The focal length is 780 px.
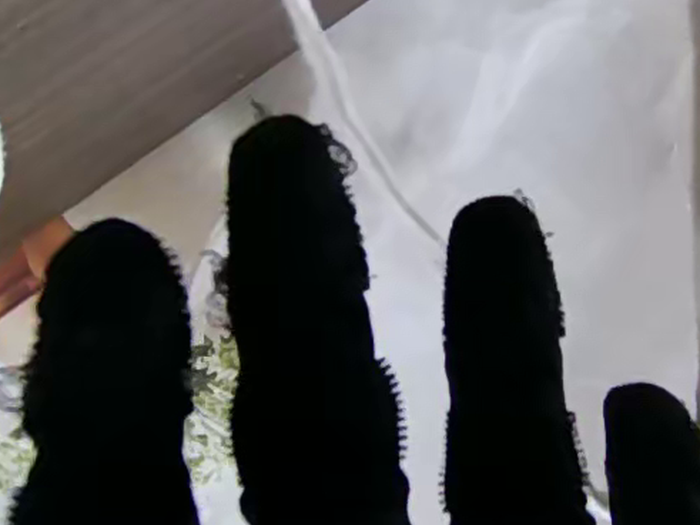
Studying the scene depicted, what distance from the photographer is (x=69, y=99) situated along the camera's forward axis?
1.157 ft

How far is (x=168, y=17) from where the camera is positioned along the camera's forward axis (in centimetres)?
33.9

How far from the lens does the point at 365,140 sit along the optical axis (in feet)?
1.766

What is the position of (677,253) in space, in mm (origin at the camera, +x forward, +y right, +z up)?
(578, 257, 7)

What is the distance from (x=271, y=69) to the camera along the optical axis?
524mm

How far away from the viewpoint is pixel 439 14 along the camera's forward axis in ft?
1.780

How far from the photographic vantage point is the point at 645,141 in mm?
572

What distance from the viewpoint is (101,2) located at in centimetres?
29.1

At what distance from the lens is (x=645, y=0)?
57.4 cm

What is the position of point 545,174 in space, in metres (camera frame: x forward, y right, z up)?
(0.559, 0.145, 0.064)

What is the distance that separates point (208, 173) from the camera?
0.514 metres

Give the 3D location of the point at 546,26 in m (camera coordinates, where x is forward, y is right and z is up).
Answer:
(0.559, 0.146, 0.174)
